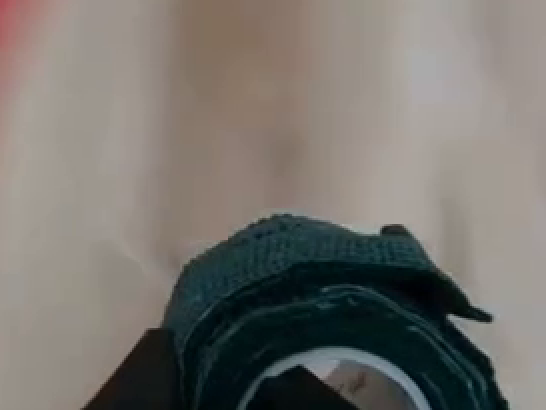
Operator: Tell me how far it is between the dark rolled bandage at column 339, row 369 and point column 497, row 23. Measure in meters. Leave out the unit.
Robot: 0.175
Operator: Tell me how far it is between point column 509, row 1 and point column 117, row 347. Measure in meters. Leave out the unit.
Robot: 0.174
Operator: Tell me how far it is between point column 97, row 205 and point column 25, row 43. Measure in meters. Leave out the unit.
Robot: 0.061
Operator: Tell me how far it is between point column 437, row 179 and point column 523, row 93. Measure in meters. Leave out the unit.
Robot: 0.042
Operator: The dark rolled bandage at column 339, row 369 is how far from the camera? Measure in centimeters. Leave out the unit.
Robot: 9.7
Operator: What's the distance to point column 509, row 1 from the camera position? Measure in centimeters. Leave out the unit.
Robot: 23.9
